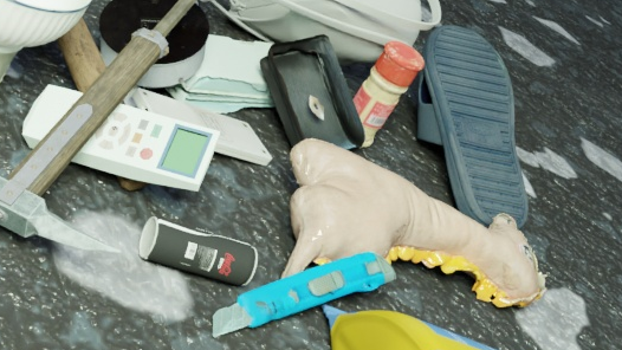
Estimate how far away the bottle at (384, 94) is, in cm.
105.0
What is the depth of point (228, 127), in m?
0.92
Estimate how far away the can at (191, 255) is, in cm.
77.4
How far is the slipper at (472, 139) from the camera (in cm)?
111.9
